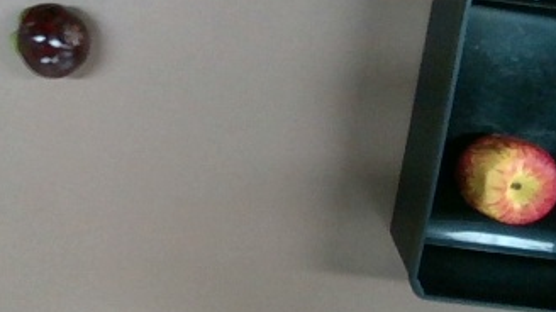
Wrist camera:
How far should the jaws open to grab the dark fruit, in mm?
57 millimetres
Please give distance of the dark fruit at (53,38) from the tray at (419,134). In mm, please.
306 millimetres
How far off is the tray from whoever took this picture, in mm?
539 millimetres
